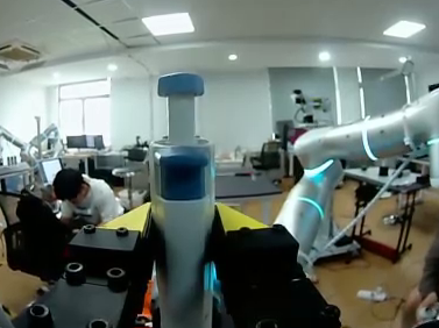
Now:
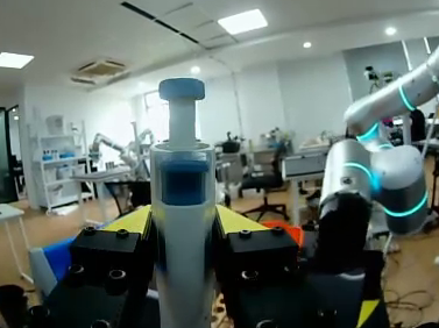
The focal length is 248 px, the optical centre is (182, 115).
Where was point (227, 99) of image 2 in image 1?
[141, 102]
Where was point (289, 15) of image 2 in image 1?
[218, 24]
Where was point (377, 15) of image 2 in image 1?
[313, 39]
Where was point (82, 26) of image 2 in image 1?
[0, 4]
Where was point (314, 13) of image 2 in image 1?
[247, 27]
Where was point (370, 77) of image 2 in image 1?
[298, 101]
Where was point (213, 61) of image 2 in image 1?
[132, 60]
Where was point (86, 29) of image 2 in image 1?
[4, 8]
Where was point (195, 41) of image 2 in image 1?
[115, 37]
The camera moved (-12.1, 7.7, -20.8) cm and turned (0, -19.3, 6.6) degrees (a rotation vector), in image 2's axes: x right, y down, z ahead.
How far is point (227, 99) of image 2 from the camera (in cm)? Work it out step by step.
Same point in image 1: (141, 102)
Lens distortion: small
Corrected for the turn = (141, 102) rotated by (0, 19.3, -6.6) degrees = (224, 102)
Shift in x = 224 - 227 = -3 px, too small to triangulate
Depth by eye ≈ 571.5 cm
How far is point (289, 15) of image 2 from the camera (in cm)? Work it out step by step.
Same point in image 1: (218, 24)
Lens distortion: too large to triangulate
Depth by eye ≈ 310.1 cm
